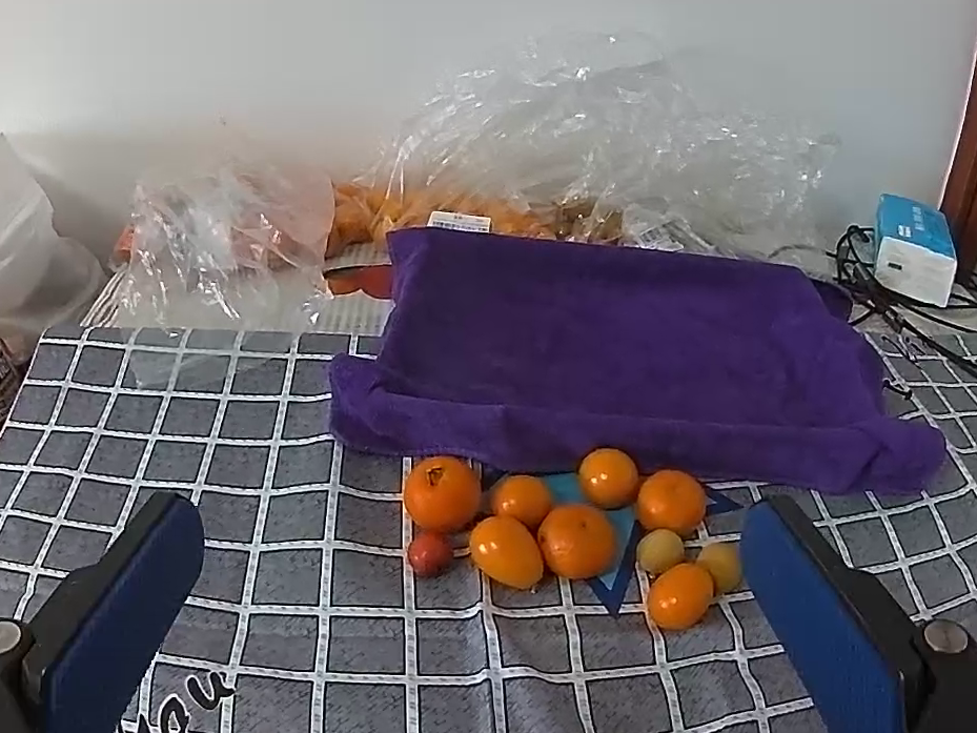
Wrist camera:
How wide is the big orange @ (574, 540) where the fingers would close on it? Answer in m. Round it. 0.04 m
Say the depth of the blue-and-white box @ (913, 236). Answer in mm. 544 mm
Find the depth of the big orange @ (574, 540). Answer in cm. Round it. 31 cm
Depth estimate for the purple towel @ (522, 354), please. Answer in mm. 462 mm
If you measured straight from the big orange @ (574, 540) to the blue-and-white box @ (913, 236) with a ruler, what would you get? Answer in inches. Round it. 20 in
